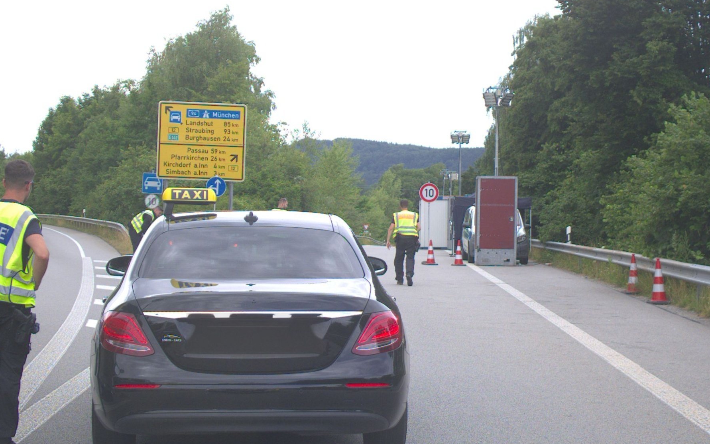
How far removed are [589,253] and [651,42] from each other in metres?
7.72

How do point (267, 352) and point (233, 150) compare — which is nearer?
point (267, 352)

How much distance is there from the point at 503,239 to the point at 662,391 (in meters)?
29.7

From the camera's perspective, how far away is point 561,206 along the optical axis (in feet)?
160

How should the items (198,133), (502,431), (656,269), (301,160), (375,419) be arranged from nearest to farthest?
(375,419) < (502,431) < (656,269) < (198,133) < (301,160)

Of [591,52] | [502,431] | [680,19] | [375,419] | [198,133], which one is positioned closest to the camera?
[375,419]

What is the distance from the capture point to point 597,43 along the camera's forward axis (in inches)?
1661

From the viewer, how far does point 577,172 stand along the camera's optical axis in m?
56.8

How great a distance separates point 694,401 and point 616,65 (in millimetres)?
32622

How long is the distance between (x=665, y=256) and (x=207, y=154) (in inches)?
1139

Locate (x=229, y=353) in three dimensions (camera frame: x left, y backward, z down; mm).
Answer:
(652, -7112, 678)

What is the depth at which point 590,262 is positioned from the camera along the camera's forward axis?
38.7m

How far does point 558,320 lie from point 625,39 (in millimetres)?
24143

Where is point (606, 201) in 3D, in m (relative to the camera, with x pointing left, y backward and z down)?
(-8.11, -44.13, -0.65)

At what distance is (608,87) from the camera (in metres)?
43.3

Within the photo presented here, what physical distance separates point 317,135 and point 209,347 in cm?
6475

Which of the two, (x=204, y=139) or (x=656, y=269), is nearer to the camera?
(x=656, y=269)

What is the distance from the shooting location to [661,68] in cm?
4043

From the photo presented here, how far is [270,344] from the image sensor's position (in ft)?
23.6

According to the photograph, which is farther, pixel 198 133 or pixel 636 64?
pixel 198 133

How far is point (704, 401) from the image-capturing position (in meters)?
11.0

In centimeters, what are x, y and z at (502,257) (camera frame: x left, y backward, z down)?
(-443, -4116, 108)

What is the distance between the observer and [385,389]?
707 cm
